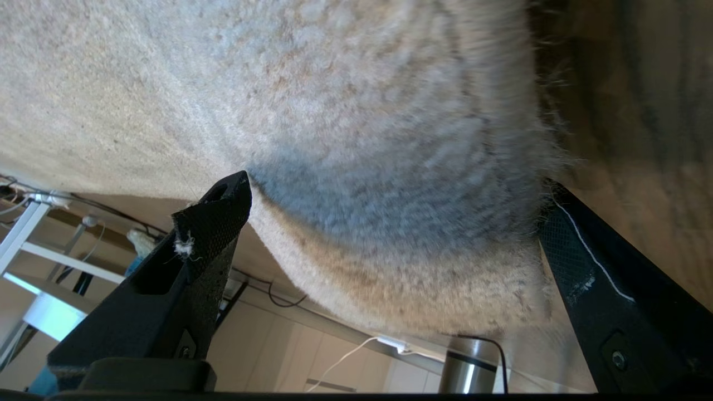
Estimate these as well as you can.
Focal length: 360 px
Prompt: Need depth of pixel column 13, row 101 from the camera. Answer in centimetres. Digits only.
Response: 30.5

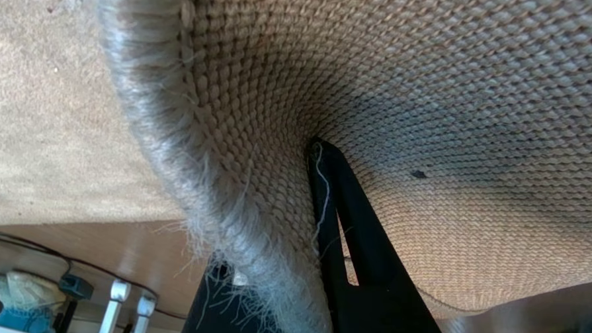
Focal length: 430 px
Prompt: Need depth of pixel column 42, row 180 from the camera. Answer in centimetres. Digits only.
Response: 45.2

